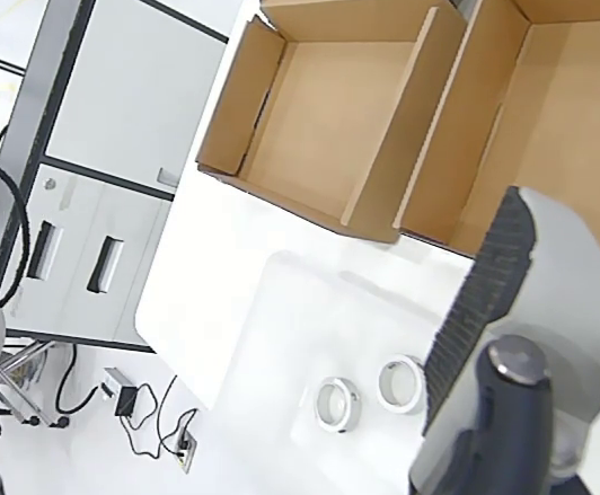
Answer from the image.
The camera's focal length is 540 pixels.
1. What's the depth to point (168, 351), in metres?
0.794 metres
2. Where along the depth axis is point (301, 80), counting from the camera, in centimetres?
68.9 centimetres
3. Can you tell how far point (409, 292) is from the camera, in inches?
19.8 inches
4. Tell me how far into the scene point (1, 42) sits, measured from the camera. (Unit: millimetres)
4528 millimetres
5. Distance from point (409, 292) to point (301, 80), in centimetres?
33.0 centimetres
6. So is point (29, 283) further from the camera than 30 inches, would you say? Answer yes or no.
yes
